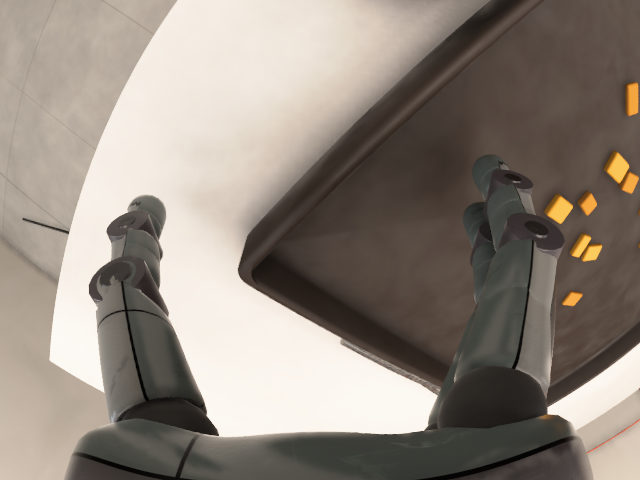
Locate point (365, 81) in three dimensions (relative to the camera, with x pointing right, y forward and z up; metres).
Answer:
(0.022, 0.140, 0.077)

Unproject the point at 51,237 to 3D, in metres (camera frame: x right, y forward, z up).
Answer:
(-1.230, 1.083, 0.011)

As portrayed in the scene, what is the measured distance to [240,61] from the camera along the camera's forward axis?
5.21 inches

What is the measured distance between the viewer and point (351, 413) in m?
0.353

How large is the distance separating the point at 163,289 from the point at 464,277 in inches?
8.85

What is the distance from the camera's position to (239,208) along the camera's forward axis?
18.1 centimetres

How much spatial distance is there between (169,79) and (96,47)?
0.957 m

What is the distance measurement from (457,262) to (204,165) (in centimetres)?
17.2

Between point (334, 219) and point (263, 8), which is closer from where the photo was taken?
point (263, 8)

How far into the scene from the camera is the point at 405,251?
0.195m

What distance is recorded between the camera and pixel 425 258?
0.652 feet

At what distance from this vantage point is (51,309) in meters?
1.139

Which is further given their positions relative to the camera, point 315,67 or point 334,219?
point 334,219

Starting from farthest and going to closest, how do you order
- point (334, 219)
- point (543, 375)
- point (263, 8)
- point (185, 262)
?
point (185, 262) → point (334, 219) → point (263, 8) → point (543, 375)

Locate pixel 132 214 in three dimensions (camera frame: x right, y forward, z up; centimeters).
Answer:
(-7.3, 10.8, 1.0)

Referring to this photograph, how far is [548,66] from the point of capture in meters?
0.122

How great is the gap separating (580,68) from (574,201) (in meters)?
0.094

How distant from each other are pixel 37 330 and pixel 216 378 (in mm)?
1442

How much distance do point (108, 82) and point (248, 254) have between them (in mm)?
987

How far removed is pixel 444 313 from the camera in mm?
233

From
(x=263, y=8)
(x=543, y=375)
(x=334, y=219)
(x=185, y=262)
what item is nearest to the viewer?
(x=543, y=375)

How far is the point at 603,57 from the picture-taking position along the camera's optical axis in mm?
112

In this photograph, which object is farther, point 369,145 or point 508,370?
point 369,145
